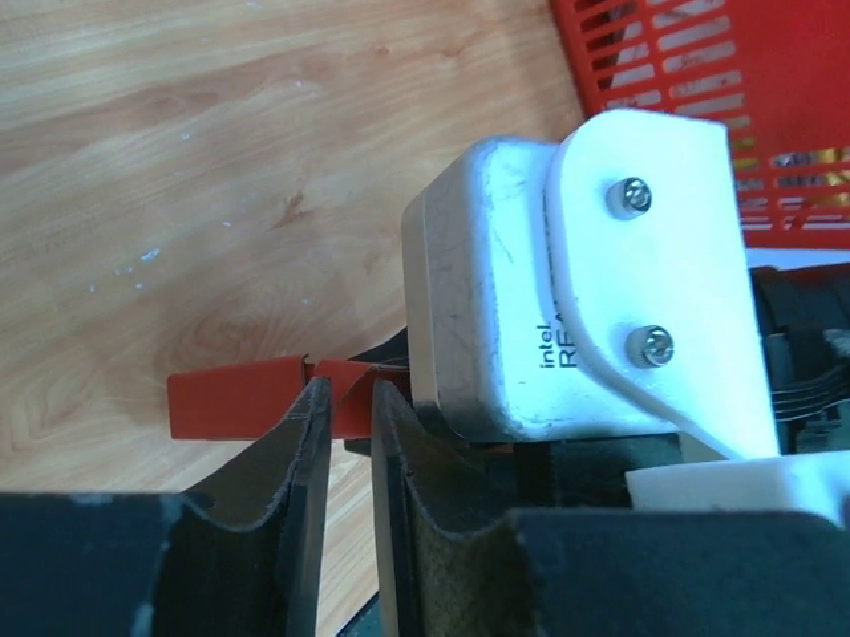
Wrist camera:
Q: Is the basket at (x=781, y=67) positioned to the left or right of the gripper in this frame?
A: Right.
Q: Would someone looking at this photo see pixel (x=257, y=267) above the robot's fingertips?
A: Yes.
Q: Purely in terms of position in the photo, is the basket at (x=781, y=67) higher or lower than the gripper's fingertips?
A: Higher.
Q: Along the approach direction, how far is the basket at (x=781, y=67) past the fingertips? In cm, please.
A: About 25.1 cm.
